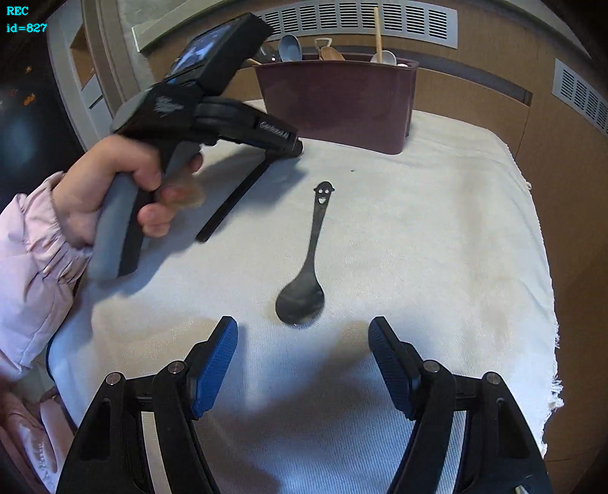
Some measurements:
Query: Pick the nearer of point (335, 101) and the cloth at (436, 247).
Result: The cloth at (436, 247), by the look of it.
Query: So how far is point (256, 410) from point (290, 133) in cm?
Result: About 17.3 cm, straight-line.
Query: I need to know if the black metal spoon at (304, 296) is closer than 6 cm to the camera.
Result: no
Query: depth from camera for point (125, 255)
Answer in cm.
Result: Somewhere near 12.7 cm.
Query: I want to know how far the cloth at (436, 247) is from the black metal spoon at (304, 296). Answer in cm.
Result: Estimated: 9.8 cm.
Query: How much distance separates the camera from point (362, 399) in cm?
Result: Around 9.7 cm.
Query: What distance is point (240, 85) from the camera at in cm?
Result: Around 41.4 cm.
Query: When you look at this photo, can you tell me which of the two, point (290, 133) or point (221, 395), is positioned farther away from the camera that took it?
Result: The more distant is point (290, 133).
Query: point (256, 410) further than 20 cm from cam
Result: no
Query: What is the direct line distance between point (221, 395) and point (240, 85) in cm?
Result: It comes to 56.8 cm.
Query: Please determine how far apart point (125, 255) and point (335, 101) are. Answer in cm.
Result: ~23.6 cm
